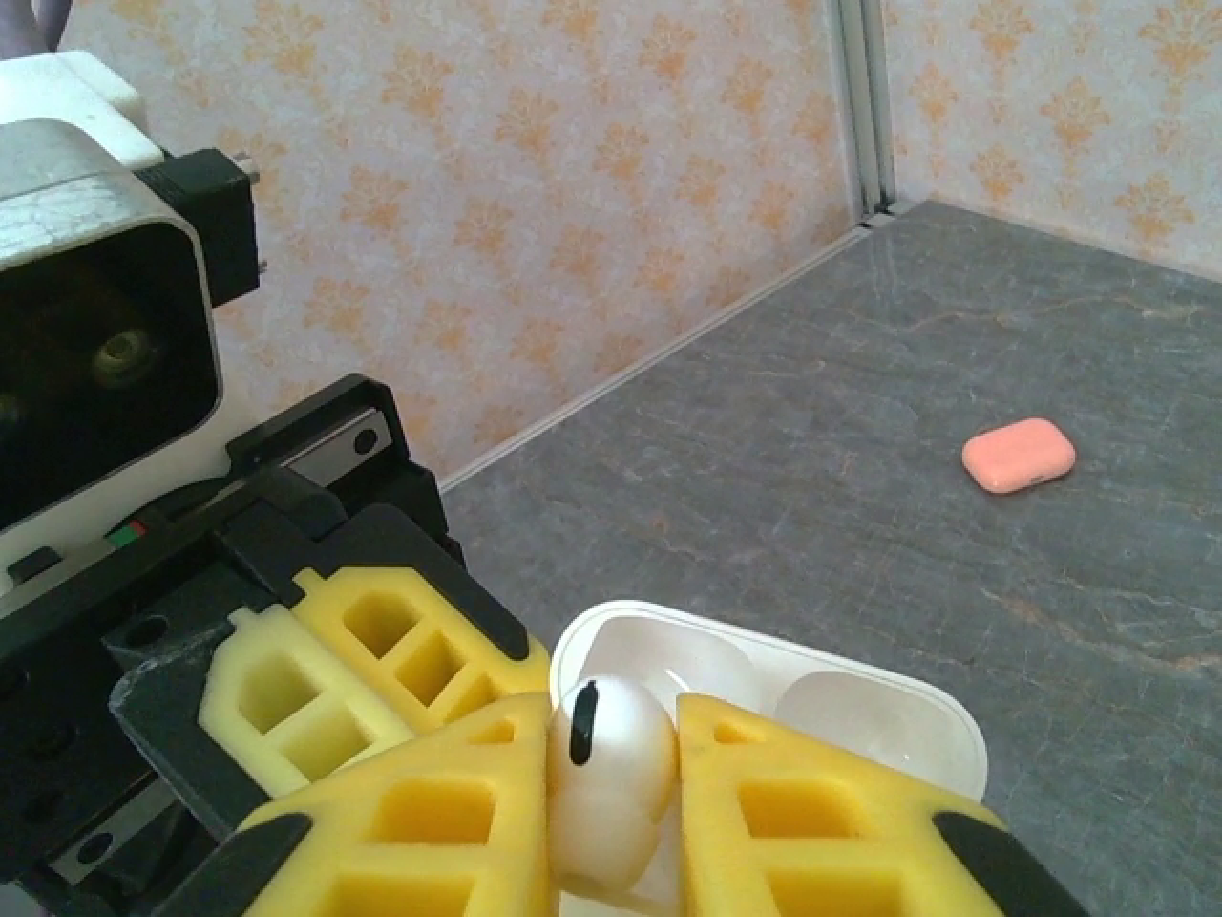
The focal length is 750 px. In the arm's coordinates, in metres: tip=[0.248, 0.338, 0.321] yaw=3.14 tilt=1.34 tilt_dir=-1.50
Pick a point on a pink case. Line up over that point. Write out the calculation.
Pink case: pixel (1016, 457)
Where the gripper would land: (621, 733)
Error right in the picture ~ 0.170 m
Error up in the picture ~ 0.300 m
Picture right, in the arm's axes = (cos(yaw), sin(yaw)) = (cos(3.14), sin(3.14)) = (-1.000, 0.002)
Picture up, in the arm's axes = (-sin(yaw), cos(yaw)) = (-0.002, -1.000)
Move = error right * picture right + error up * picture up = 0.170 * (-1.000, 0.002) + 0.300 * (-0.002, -1.000) = (-0.171, -0.300) m
New position = tip + move = (0.248, 0.338) + (-0.171, -0.300) = (0.077, 0.038) m
Distance to move = sqrt((-0.171)**2 + (-0.300)**2) = 0.345 m
Already lined up (within 0.02 m)? 0.345 >= 0.02, so no
